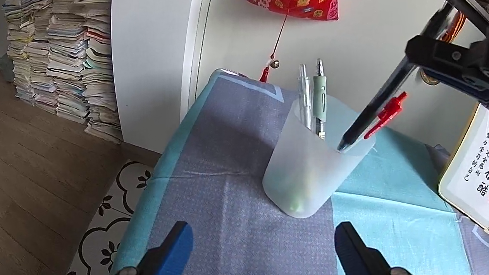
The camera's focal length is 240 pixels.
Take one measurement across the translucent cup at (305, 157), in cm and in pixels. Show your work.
Real size ≈ 11.3 cm
Opposite edges: (270, 199), (348, 107)
Size in pixels = √((348 − 270)² + (199 − 107)²) = 121 px
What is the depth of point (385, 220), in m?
0.26
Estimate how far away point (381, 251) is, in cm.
22.7
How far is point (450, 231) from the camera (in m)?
0.28
